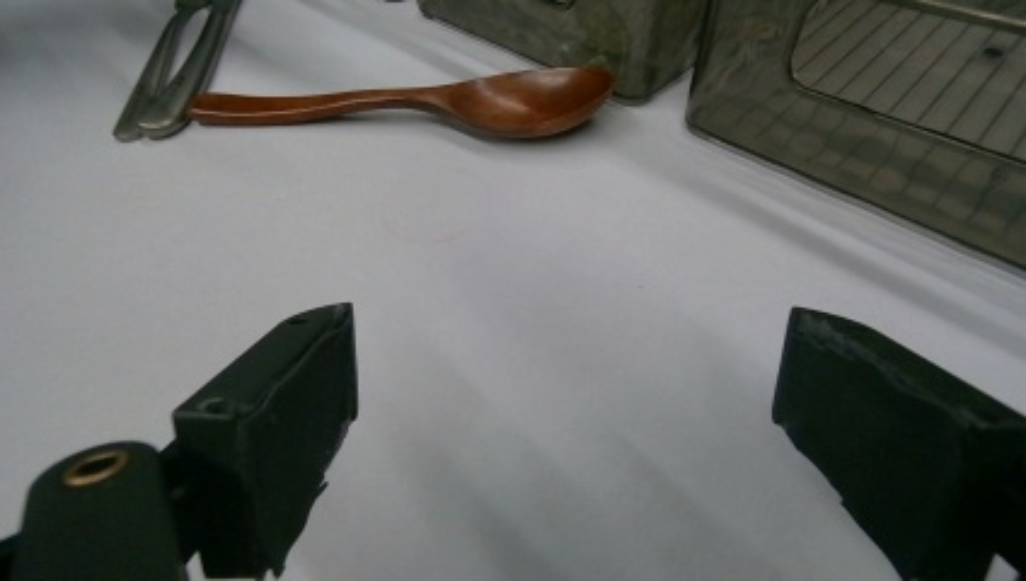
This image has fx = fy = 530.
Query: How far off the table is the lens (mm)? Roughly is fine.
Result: 125 mm
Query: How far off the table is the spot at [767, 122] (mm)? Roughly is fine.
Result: 16 mm
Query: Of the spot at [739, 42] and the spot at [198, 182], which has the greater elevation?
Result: The spot at [739, 42]
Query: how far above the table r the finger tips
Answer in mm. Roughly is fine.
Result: 33 mm
